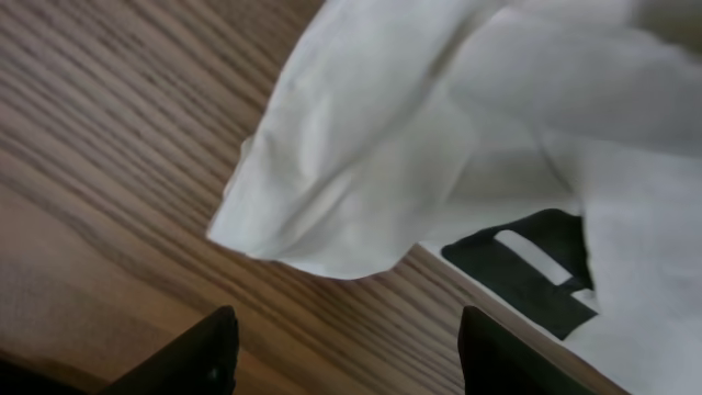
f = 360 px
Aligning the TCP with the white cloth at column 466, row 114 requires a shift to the right.
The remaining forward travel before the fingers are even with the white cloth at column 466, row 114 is 5 cm.
